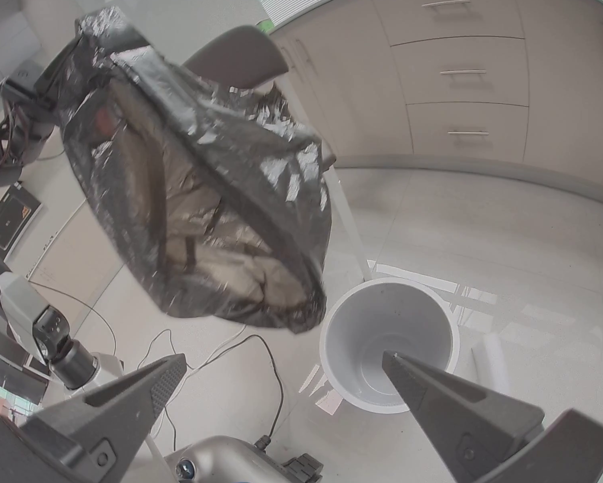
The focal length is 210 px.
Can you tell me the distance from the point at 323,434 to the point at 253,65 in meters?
1.029

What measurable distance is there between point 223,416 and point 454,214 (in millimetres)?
1063

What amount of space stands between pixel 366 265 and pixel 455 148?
2.005ft

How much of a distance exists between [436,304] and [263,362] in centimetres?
54.3

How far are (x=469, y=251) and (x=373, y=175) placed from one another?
1.998ft

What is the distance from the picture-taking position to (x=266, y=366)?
23.32 inches

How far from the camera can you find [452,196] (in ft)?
2.410

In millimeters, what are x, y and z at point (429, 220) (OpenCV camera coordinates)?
(478, -81, 713)

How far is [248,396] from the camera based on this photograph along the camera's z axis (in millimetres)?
535

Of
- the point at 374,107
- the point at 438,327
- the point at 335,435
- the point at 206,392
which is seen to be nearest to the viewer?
the point at 438,327

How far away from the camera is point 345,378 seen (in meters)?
0.365

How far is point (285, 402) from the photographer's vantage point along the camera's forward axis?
0.493 m

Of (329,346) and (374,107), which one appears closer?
(329,346)

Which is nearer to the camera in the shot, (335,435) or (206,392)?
(335,435)

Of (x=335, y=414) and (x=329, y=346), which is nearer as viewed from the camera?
(x=329, y=346)

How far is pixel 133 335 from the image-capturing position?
0.929 m

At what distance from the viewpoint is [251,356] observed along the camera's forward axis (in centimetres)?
63.3

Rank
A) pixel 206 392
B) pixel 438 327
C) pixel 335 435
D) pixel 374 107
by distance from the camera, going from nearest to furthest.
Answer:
pixel 438 327 < pixel 335 435 < pixel 206 392 < pixel 374 107

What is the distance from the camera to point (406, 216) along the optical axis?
768 millimetres

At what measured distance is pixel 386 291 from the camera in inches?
15.02

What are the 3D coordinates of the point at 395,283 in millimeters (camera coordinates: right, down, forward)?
(174, 75, 360)

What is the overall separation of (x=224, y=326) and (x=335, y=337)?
0.561 metres

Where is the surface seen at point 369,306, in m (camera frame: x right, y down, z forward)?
(0.144, 0.135, 0.416)
